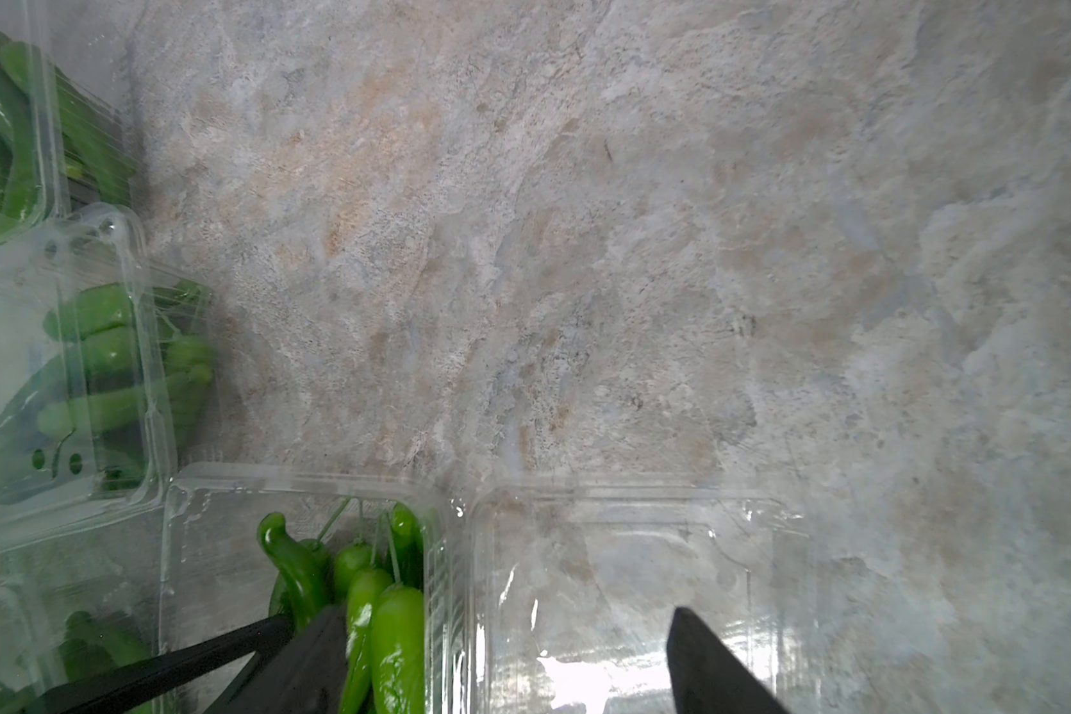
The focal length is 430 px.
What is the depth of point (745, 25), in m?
0.180
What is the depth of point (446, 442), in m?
0.211
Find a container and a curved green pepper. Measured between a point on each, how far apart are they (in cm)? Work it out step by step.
Container: at (51, 455), depth ~ 17.7 cm
Curved green pepper: at (397, 629), depth ~ 17.4 cm
Gap across the image ~ 15.8 cm
Depth gap = 17.7 - 17.4 = 0.3 cm
Distance = sqrt(gap across the image**2 + depth gap**2) = sqrt(15.8**2 + 0.3**2) = 15.8 cm
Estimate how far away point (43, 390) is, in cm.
18.1
